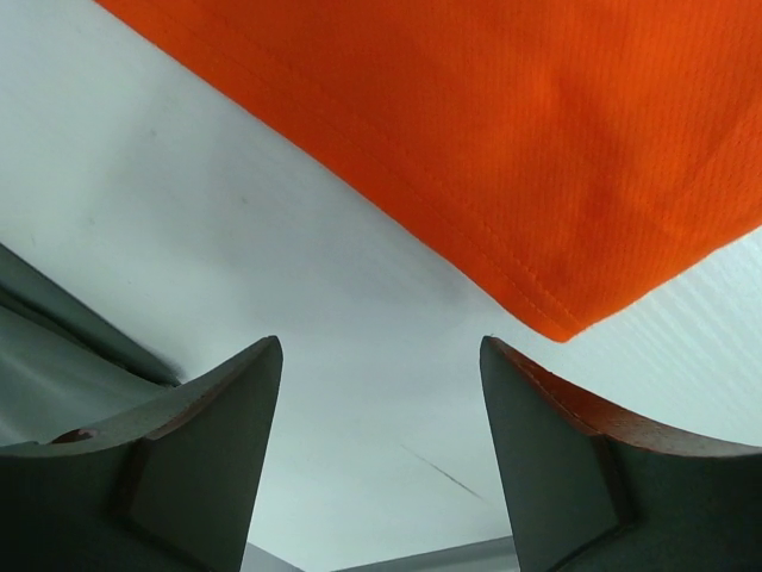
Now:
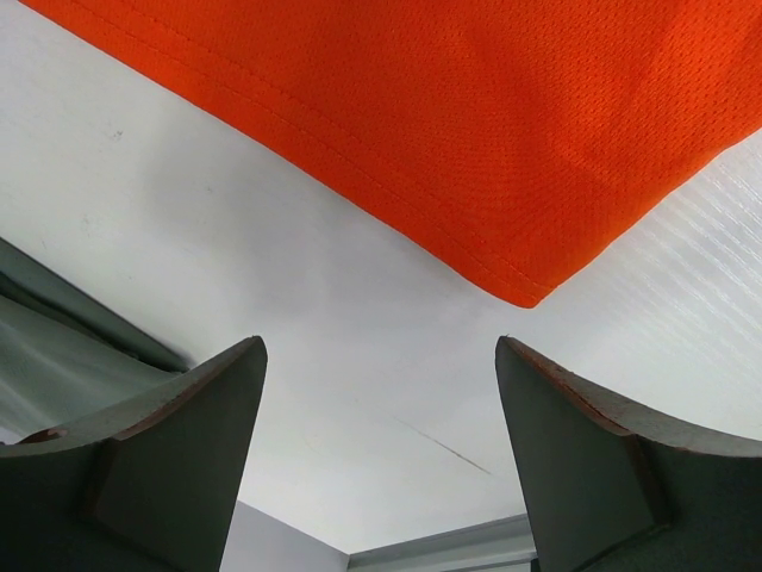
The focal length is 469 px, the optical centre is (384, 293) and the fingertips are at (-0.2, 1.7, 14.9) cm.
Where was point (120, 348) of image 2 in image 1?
[107, 357]
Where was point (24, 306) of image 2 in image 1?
[8, 310]
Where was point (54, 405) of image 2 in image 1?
[26, 418]
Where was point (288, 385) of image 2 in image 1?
[287, 401]
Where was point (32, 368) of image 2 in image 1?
[12, 379]
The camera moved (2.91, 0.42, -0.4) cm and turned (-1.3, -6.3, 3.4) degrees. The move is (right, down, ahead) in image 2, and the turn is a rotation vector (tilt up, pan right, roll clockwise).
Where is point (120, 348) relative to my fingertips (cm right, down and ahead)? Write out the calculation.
In image 1: (107, 357)
Lens distortion: small
Without the rotation = (107, 357) rotated by (1.3, 6.3, -3.4) degrees = (177, 357)
Disparity in x = 177 - 120 = 57 px
Pixels from centre = 177 - 384 = -207 px
Depth = (focal length * move right - pixels from centre * move ahead) / disparity = (469 * 2.91 - (-207) * (-0.4)) / 57 = (1364.79 - 82.8) / 57 = 1281.99 / 57 = 22.5 cm
Right of the camera = (x - centre x) * depth / focal length = (120 - 384) * 22.5 / 469 = -12.7 cm
Down from the camera = (y - centre y) * depth / focal length = (348 - 293) * 22.5 / 469 = 2.6 cm
From the fingertips = (right, down, depth) - fingertips = (-12.7, 2.6, 22.5) - (-0.2, 1.7, 14.9) = (-12.5, 0.9, 7.6) cm
Between the fingers? no
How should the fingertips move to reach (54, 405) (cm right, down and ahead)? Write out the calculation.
In image 1: (26, 418)
Lens distortion: small
Without the rotation = (26, 418) rotated by (1.3, 6.3, -3.4) degrees = (110, 416)
Disparity in x = 110 - 54 = 56 px
Pixels from centre = 110 - 384 = -274 px
Depth = (focal length * move right - pixels from centre * move ahead) / disparity = (469 * 2.91 - (-274) * (-0.4)) / 56 = (1364.79 - 109.6) / 56 = 1255.19 / 56 = 22.4 cm
Right of the camera ≈ -16.0 cm
Down from the camera ≈ 5.4 cm
From the fingertips = (right, down, depth) - fingertips = (-16.0, 5.4, 22.4) - (-0.2, 1.7, 14.9) = (-15.8, 3.7, 7.5) cm
Between the fingers? no
